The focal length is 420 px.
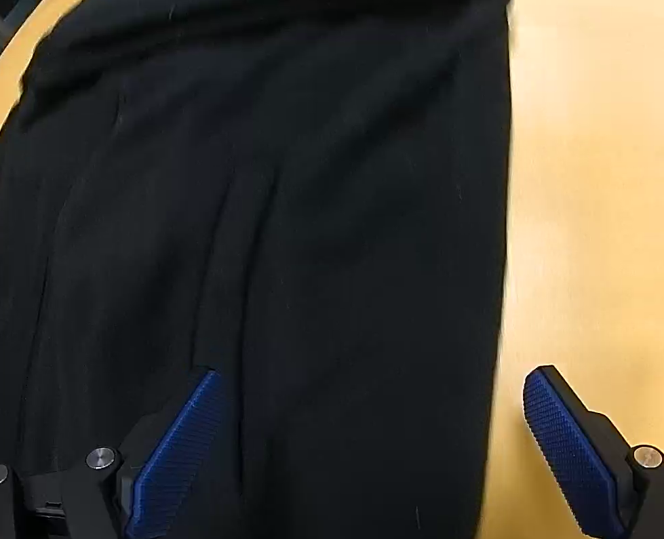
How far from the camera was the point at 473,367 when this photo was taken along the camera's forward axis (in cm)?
15.0

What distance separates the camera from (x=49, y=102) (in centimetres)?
32.8

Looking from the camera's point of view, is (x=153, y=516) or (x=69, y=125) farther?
(x=69, y=125)

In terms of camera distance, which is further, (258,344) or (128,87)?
(128,87)

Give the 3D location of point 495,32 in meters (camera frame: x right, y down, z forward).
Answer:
(0.086, -0.129, 0.189)

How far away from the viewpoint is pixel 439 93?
18.9cm

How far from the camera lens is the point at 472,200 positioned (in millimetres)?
173

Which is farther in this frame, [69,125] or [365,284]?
[69,125]

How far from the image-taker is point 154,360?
191 mm

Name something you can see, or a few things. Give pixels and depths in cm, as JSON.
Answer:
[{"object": "jacket", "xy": [272, 188], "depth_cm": 19.9}]

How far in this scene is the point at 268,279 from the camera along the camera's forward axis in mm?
185

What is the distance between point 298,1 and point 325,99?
8.5 centimetres

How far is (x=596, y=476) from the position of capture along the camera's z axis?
0.208ft

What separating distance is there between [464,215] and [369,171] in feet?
0.15

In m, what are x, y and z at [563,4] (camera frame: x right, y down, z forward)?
(0.137, -0.163, 0.189)

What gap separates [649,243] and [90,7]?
473mm

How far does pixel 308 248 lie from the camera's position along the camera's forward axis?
0.605ft

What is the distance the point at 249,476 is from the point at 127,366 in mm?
86
